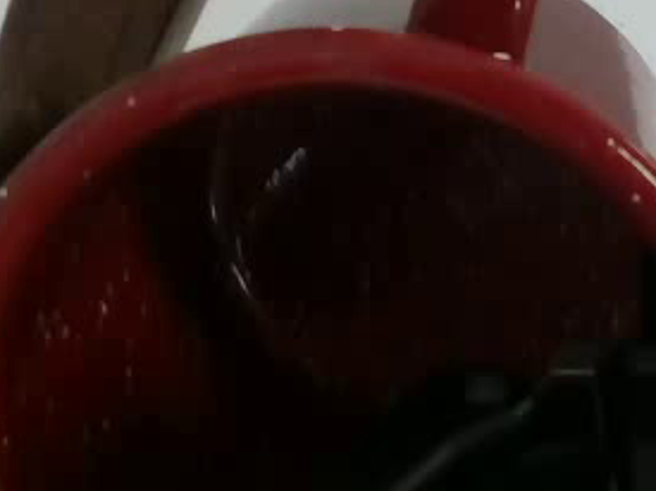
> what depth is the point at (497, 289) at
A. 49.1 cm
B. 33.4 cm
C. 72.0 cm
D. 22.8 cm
D.
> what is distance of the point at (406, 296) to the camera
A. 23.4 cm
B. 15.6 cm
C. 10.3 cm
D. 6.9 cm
A.
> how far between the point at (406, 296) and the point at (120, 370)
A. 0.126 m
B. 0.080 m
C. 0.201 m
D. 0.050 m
D.
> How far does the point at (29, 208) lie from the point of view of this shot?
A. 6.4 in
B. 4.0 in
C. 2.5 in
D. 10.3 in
A.
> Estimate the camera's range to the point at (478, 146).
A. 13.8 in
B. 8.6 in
B.
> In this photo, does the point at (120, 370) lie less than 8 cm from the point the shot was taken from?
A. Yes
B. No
B.
